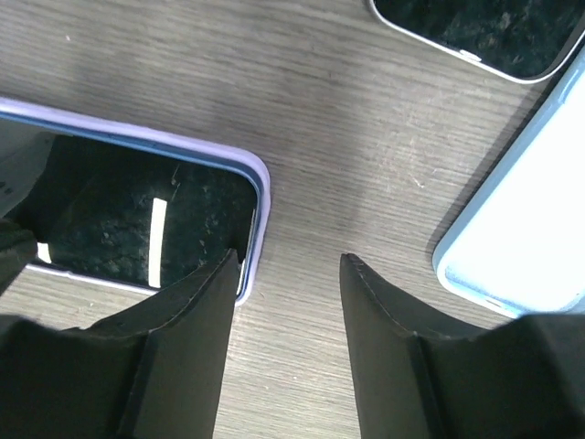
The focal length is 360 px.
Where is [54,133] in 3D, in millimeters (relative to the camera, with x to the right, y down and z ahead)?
(-91, -32, 135)

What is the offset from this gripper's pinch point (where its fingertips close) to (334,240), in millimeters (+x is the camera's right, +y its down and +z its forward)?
(21, -9, 11)

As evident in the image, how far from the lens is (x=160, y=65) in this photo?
0.435 feet

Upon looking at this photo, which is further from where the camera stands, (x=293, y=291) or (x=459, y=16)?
(x=293, y=291)

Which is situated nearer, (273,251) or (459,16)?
(459,16)

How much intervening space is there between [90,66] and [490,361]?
0.509ft

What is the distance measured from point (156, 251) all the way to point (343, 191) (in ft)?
0.28

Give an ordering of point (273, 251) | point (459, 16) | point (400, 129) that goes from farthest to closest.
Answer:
point (273, 251), point (400, 129), point (459, 16)

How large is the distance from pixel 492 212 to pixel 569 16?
7.0 centimetres

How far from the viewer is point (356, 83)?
0.431 ft

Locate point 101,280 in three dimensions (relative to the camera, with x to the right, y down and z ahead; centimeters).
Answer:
(-9.0, 2.9, 16.6)

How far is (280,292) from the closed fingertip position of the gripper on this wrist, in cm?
3.1

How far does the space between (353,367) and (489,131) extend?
0.332 feet

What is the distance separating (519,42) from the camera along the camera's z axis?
0.381 ft

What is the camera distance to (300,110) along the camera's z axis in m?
0.14

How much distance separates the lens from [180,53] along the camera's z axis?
5.13 inches

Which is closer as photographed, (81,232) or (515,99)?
(515,99)

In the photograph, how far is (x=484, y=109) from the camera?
133 millimetres

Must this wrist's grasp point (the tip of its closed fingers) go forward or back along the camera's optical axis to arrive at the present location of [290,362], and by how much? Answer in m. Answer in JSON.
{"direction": "forward", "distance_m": 0.045}

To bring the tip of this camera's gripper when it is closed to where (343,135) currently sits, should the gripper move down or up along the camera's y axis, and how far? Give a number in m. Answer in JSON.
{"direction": "up", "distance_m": 0.051}

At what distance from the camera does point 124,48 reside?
0.13 m

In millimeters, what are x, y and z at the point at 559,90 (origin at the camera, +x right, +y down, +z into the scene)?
(92, -45, 123)

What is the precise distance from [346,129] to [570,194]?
0.305ft

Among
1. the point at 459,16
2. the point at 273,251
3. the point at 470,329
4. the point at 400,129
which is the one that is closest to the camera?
the point at 470,329

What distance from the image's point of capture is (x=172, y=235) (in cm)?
15.1

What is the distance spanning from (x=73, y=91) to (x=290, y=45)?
86mm

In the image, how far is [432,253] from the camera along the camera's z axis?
161 millimetres
